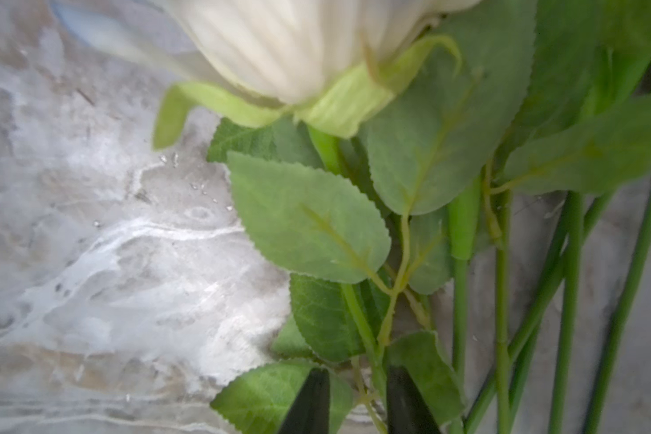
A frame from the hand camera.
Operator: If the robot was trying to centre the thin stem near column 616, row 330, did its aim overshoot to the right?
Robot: no
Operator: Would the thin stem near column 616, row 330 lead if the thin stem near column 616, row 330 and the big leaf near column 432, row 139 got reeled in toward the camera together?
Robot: no
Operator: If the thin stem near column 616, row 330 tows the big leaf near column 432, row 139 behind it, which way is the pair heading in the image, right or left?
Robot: right
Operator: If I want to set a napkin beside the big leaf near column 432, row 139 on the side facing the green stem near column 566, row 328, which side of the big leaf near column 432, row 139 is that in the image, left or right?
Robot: right
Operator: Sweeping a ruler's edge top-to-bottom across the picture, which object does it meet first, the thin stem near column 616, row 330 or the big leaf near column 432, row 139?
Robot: the big leaf
